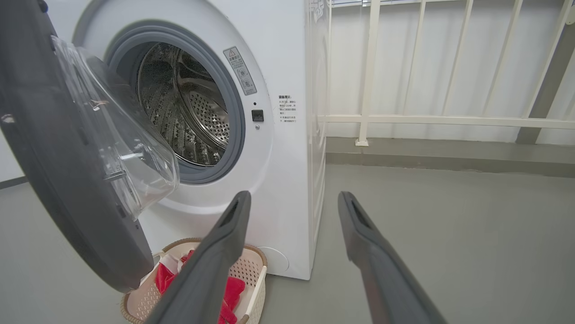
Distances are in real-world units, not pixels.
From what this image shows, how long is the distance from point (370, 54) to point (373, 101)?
286mm

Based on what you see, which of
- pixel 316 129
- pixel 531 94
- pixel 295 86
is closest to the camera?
pixel 295 86

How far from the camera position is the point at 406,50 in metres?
1.17

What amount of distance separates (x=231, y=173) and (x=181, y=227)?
245mm

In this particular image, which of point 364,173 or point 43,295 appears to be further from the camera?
point 364,173

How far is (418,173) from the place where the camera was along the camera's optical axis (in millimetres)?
1138

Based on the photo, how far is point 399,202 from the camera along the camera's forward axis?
93.0 cm

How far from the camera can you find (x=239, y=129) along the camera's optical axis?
0.44m

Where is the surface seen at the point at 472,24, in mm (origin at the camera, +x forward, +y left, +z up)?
(1003, -896, 738)

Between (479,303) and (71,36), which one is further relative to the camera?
(479,303)

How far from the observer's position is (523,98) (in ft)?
3.50

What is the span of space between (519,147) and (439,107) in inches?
19.30

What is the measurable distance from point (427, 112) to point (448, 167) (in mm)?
342

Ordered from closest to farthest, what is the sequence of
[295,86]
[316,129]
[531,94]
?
1. [295,86]
2. [316,129]
3. [531,94]

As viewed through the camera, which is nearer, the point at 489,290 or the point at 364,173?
the point at 489,290

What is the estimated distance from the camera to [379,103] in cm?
132.3

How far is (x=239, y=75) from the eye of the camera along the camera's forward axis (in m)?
0.40

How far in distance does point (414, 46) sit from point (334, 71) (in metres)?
0.42

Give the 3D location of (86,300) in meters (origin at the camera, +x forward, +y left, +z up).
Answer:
(0.607, 0.569, -0.349)

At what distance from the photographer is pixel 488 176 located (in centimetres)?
106.2

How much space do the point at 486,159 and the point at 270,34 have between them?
127.1cm

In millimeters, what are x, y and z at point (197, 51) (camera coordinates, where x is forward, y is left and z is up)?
(389, 156, 225)

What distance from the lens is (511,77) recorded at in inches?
41.28
